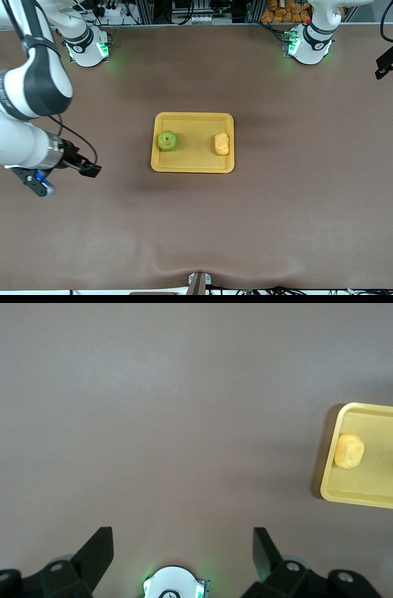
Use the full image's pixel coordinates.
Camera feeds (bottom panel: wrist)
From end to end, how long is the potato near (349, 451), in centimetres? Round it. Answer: Roughly 9 cm.
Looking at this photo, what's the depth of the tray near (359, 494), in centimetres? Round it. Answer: Roughly 64 cm.
